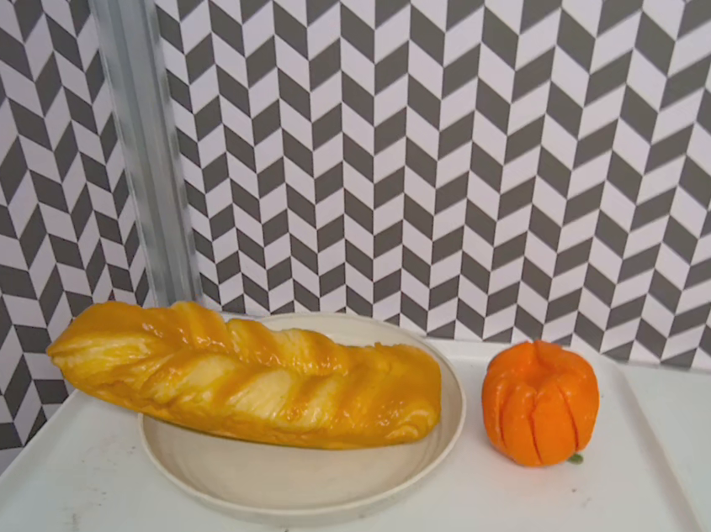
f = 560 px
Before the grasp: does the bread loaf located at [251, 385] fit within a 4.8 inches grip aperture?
yes
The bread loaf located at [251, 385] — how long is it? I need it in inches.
I'd say 9.0 inches.
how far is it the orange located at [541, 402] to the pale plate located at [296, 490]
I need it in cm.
Somewhere around 14.7 centimeters.
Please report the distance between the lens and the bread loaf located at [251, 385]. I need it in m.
I'd estimate 0.322 meters.
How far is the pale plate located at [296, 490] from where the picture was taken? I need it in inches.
Estimated at 12.6 inches.
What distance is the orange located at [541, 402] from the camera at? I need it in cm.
Roughly 32.4 centimeters from the viewpoint.
